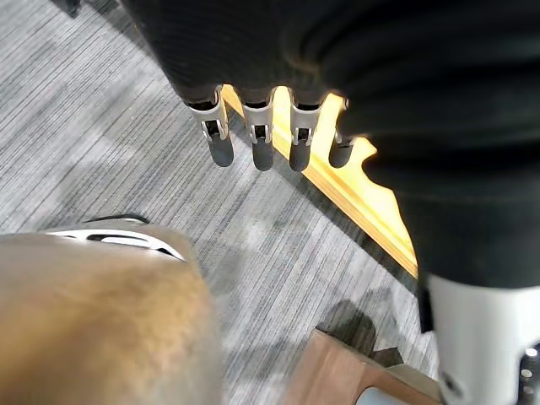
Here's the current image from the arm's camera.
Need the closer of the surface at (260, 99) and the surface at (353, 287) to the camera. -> For the surface at (260, 99) versus the surface at (353, 287), closer to the camera is the surface at (260, 99).
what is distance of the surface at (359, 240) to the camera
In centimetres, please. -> The distance from the camera to the surface at (359, 240) is 73.2 centimetres.
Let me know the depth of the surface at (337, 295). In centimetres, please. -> Looking through the camera, the surface at (337, 295) is about 69.6 centimetres away.
